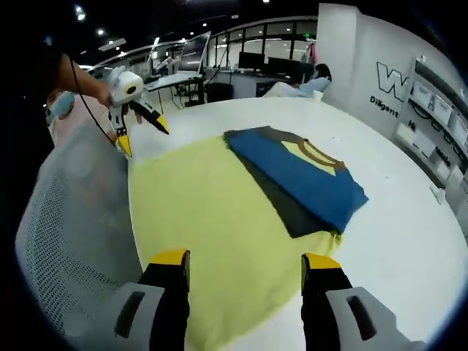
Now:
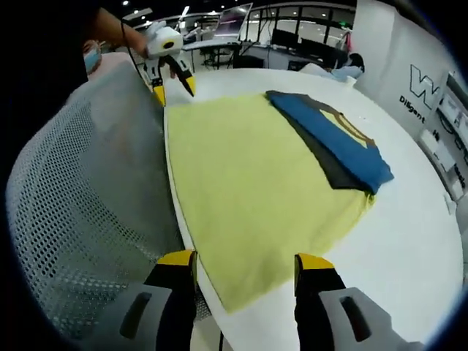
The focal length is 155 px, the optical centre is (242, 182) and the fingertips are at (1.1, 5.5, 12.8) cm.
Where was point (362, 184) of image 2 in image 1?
[327, 225]
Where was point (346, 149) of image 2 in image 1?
[310, 185]
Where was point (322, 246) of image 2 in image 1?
[280, 301]
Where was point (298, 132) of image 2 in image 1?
[255, 178]
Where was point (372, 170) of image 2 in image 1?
[340, 203]
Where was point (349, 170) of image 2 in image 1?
[312, 212]
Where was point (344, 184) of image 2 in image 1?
[305, 230]
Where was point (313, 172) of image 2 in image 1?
[269, 224]
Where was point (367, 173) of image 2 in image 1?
[333, 210]
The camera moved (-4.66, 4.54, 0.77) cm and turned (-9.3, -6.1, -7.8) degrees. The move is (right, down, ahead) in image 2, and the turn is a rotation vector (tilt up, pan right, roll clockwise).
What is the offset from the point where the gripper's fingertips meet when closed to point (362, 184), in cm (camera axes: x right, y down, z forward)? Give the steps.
Same point in image 1: (327, 225)
Lens distortion: too large to triangulate
Estimated depth ≈ 19.0 cm
Right of the camera ≈ 18.8 cm
Down from the camera ≈ 0.3 cm
Offset = (right, down, depth) - fingertips = (18.8, 0.3, 19.0) - (1.1, 5.5, 12.8) = (17.7, -5.2, 6.2) cm
Between the fingers? no
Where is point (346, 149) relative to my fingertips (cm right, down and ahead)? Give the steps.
Same point in image 1: (310, 185)
Lens distortion: too large to triangulate
Estimated depth ≈ 24.1 cm
Right of the camera ≈ 19.8 cm
Down from the camera ≈ -6.3 cm
Offset = (right, down, depth) - fingertips = (19.8, -6.3, 24.1) - (1.1, 5.5, 12.8) = (18.7, -11.8, 11.3) cm
Between the fingers? no
